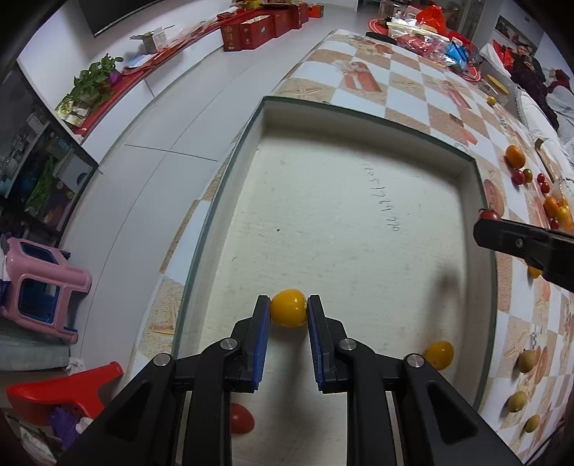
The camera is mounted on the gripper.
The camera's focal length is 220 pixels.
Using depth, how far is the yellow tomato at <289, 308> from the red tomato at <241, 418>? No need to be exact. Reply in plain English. Close to 8 cm.
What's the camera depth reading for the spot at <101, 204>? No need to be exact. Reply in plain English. That's 84 cm.
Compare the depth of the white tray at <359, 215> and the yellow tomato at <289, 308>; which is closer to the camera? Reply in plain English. Pretty sure it's the yellow tomato.
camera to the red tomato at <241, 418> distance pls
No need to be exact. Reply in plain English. Roughly 10 cm from the viewpoint.
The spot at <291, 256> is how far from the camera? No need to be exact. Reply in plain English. Maybe 15 cm.
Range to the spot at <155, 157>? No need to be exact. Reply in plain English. Roughly 91 cm.
